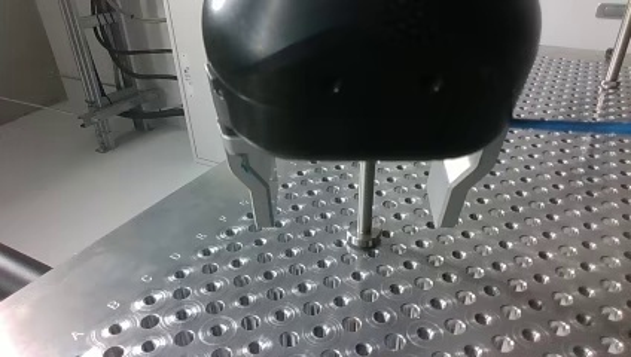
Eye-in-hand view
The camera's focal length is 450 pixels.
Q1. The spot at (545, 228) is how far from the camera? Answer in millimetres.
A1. 262mm

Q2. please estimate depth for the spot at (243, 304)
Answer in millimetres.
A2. 212mm

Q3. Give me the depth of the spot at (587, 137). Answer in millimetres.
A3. 367mm

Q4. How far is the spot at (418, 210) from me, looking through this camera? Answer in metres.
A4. 0.279m

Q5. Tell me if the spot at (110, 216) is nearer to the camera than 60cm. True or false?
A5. false

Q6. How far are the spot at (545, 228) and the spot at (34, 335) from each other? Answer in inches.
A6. 10.4in

